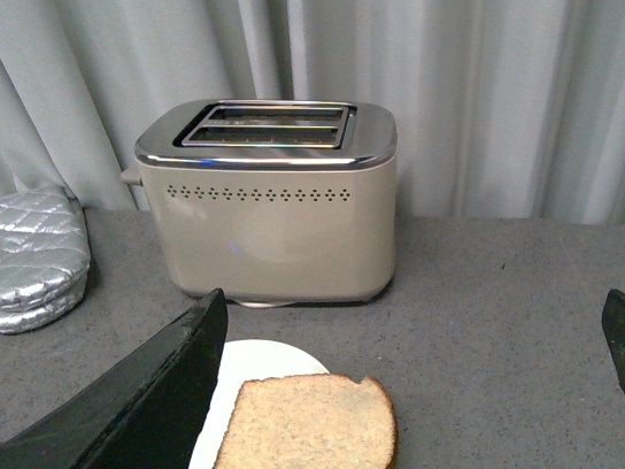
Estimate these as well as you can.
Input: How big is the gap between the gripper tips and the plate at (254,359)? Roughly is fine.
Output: about 37 cm
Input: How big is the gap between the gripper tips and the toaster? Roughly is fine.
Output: about 33 cm
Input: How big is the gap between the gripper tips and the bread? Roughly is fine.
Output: about 30 cm
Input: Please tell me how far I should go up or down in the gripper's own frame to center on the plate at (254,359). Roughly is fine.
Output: 28 cm down
